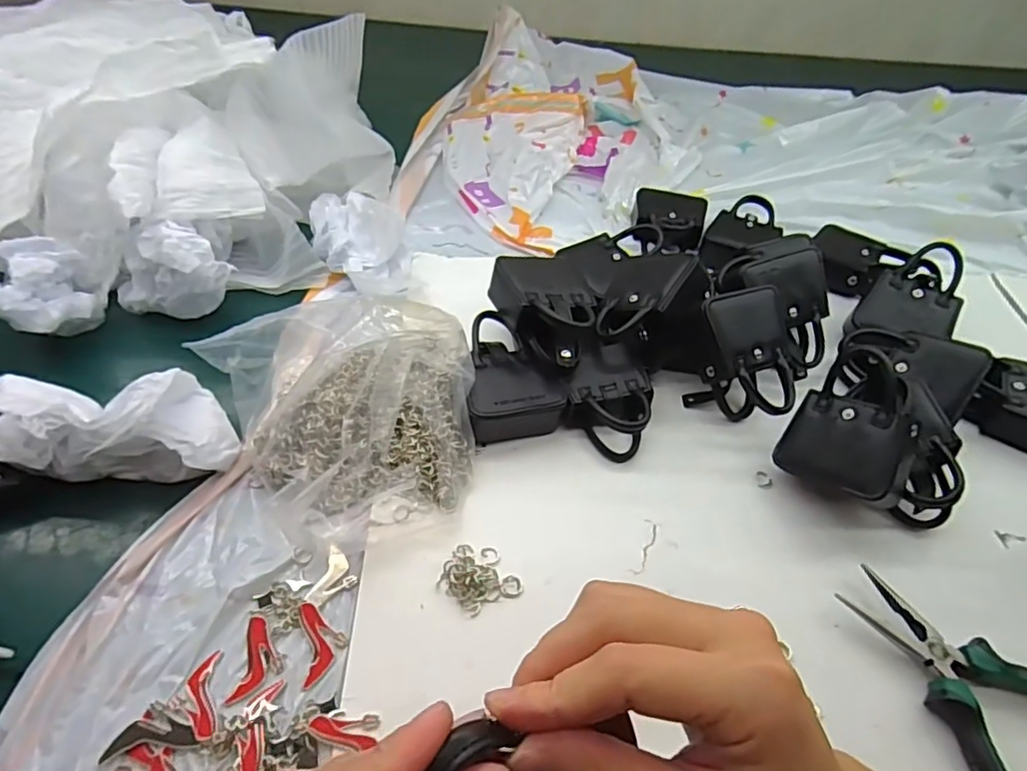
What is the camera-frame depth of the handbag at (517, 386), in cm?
46.0
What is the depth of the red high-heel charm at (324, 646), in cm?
34.8
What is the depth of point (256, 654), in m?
0.337
